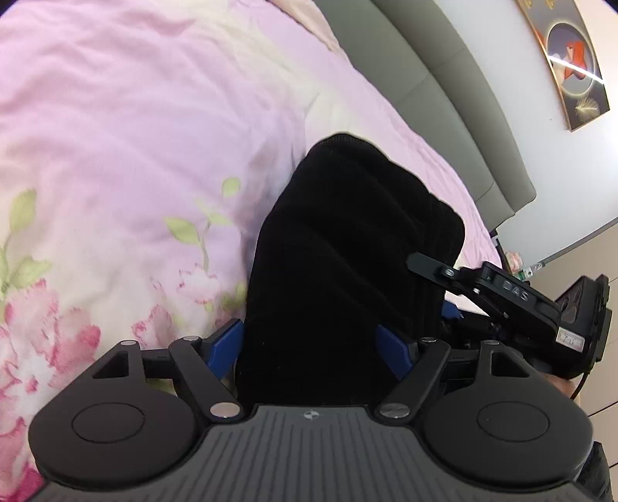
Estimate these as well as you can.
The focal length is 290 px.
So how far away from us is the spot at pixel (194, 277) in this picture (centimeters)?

15.8 cm

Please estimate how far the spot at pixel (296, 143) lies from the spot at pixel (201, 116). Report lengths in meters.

0.112 m

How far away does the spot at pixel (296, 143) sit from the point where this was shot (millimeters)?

286 mm

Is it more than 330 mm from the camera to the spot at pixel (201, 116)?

no

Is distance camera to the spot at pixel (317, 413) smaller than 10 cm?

yes

